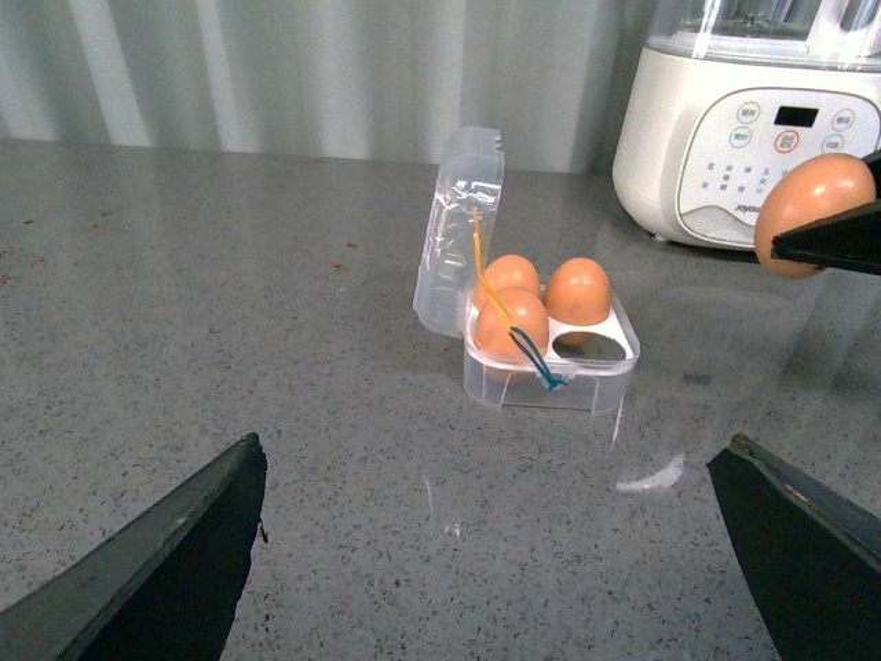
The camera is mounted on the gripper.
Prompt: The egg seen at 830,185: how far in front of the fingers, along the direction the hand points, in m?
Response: Roughly 0.158 m ahead of the tips.

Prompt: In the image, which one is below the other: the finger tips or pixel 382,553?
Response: Pixel 382,553 appears below the finger tips in the image.

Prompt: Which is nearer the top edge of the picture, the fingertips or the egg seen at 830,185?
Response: The egg seen at 830,185 is closer to the top edge than the fingertips.

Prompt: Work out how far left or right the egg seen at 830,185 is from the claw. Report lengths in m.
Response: Just about 0.160 m to the right.

